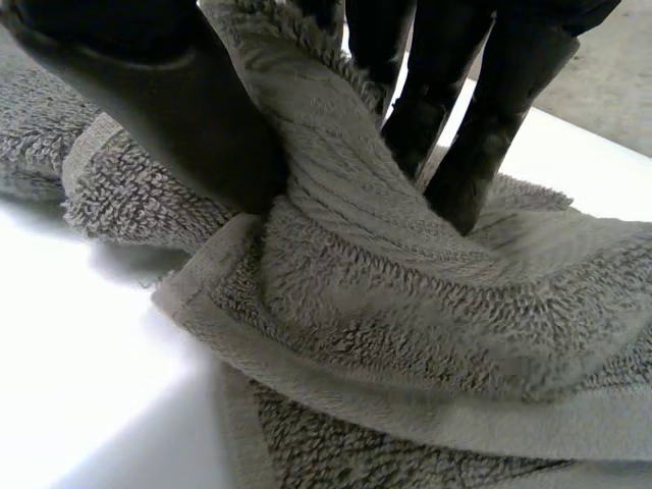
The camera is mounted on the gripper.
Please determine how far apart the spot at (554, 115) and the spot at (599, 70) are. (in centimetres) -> About 7.4 centimetres.
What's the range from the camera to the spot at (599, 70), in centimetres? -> The camera is 54.1 centimetres from the spot at (599, 70).
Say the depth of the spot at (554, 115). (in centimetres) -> Depth: 58.8 centimetres.
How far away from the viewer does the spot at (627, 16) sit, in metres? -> Around 0.506 metres.
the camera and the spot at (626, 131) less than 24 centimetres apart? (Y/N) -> N
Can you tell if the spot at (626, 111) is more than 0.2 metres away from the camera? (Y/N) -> Y
